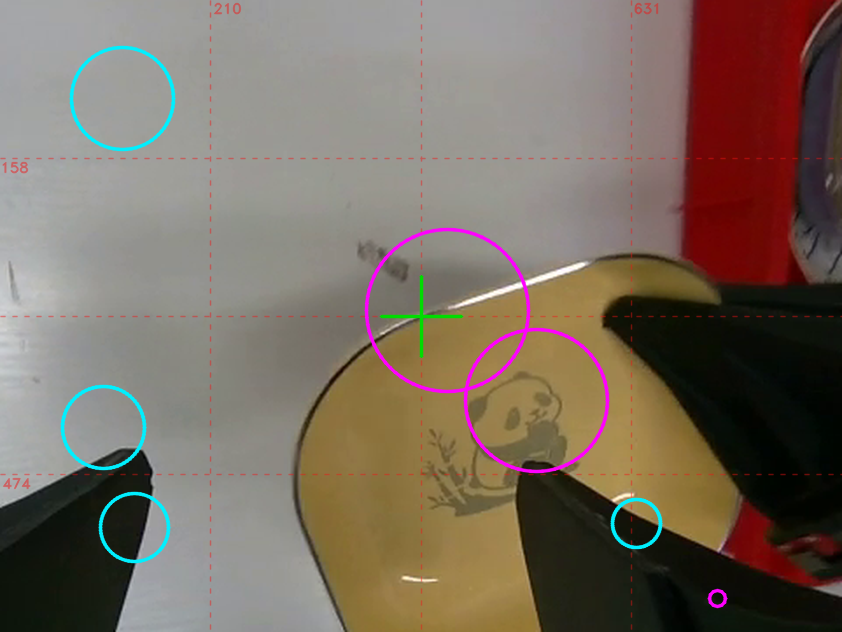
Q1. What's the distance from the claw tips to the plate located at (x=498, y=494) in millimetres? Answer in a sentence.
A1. The plate located at (x=498, y=494) is 113 millimeters away.

